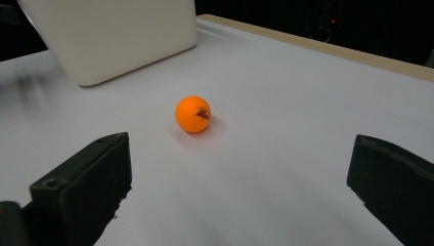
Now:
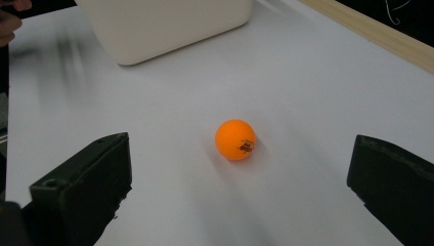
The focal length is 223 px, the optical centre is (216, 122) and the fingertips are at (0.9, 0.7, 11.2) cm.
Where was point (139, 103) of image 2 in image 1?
[102, 111]
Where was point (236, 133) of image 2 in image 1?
[192, 103]
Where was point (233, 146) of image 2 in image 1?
[191, 114]
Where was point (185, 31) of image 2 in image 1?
[141, 52]
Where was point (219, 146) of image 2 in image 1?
[179, 119]
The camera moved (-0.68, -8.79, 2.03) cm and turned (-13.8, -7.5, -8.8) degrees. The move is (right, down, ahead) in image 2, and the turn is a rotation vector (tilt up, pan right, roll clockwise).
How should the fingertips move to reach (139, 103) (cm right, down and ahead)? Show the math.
Same point in image 1: (102, 111)
Lens distortion: small
Corrected for the turn = (102, 111) rotated by (13.8, 7.5, 8.8) degrees = (139, 42)
Shift in y = 42 - 103 = -61 px
Pixels from centre = 42 - 122 = -80 px
Depth = (focal length × move down - pixels from centre × move ahead) / shift = (223 × (-8.79) - (-80) × 2.03) / (-61) = (-1960.17 - (-162.4)) / (-61) = -1797.77 / (-61) = 29.5 cm
Right of the camera = (x - centre x) × depth / focal length = (139 - 216) × 29.5 / 223 = -10.2 cm
Down from the camera = (y - centre y) × depth / focal length = (103 - 122) × 29.5 / 223 = -2.5 cm
From the fingertips = (right, down, depth) - fingertips = (-10.2, -2.5, 29.5) - (0.9, 0.7, 11.2) = (-11.1, -3.2, 18.3) cm
Is that point where the fingertips would close? no
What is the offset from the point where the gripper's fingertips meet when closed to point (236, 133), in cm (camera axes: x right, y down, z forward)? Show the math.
Same point in image 1: (192, 103)
Lens distortion: small
Corrected for the turn = (192, 103) rotated by (13.8, 7.5, 8.8) degrees = (228, 46)
Shift in y = 46 - 133 = -87 px
Pixels from centre = 46 - 122 = -76 px
Depth = (focal length × move down - pixels from centre × move ahead) / shift = (223 × (-8.79) - (-76) × 2.03) / (-87) = (-1960.17 - (-154.28)) / (-87) = -1805.89 / (-87) = 20.8 cm
Right of the camera = (x - centre x) × depth / focal length = (236 - 216) × 20.8 / 223 = 1.9 cm
Down from the camera = (y - centre y) × depth / focal length = (133 - 122) × 20.8 / 223 = 1.0 cm
From the fingertips = (right, down, depth) - fingertips = (1.9, 1.0, 20.8) - (0.9, 0.7, 11.2) = (1.0, 0.3, 9.6) cm
Is that point where the fingertips would close? no
